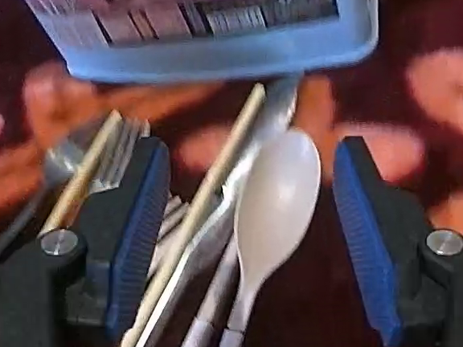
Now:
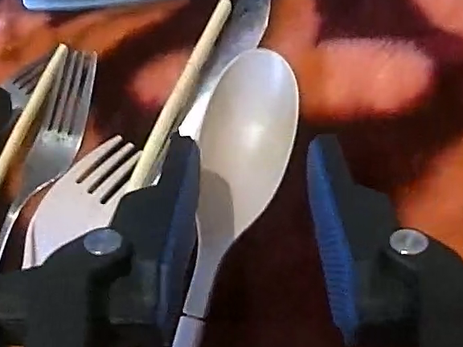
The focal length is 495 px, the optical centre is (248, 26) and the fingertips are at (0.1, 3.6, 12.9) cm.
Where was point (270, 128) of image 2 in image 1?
[297, 192]
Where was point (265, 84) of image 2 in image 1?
[295, 157]
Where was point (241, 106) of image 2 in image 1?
[275, 174]
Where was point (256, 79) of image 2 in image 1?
[288, 153]
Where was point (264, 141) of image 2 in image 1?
[292, 201]
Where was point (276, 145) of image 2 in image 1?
[302, 204]
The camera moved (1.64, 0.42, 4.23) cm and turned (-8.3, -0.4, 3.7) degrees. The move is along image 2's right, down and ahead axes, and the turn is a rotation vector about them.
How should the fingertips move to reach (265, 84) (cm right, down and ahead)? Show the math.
Same point in image 1: (295, 157)
Lens distortion: small
Corrected for the turn = (295, 157) rotated by (8.3, 0.4, -3.7) degrees = (303, 79)
Parallax in x = 303 - 265 = 38 px
Pixels from centre = 303 - 248 = 55 px
Depth = (focal length · move right - pixels from centre · move ahead) / parallax = (495 · 1.64 - 55 · 4.23) / 38 = (811.8 - 232.65) / 38 = 579.15 / 38 = 15.2 cm
Right of the camera = (x - centre x) · depth / focal length = (265 - 248) · 15.2 / 495 = 0.5 cm
Down from the camera = (y - centre y) · depth / focal length = (84 - 26) · 15.2 / 495 = 1.8 cm
From the fingertips = (right, down, depth) - fingertips = (0.5, 1.8, 15.2) - (0.1, 3.6, 12.9) = (0.4, -1.8, 2.3) cm
Would closing now pinch that exact spot? no
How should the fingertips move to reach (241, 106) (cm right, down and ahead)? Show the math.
Same point in image 1: (275, 174)
Lens distortion: small
Corrected for the turn = (275, 174) rotated by (8.3, 0.4, -3.7) degrees = (285, 97)
Parallax in x = 285 - 241 = 44 px
Pixels from centre = 285 - 248 = 37 px
Depth = (focal length · move right - pixels from centre · move ahead) / parallax = (495 · 1.64 - 37 · 4.23) / 44 = (811.8 - 156.51) / 44 = 655.29 / 44 = 14.9 cm
Right of the camera = (x - centre x) · depth / focal length = (241 - 248) · 14.9 / 495 = -0.2 cm
Down from the camera = (y - centre y) · depth / focal length = (106 - 26) · 14.9 / 495 = 2.4 cm
From the fingertips = (right, down, depth) - fingertips = (-0.2, 2.4, 14.9) - (0.1, 3.6, 12.9) = (-0.3, -1.2, 2.0) cm
Would closing now pinch that exact spot? no
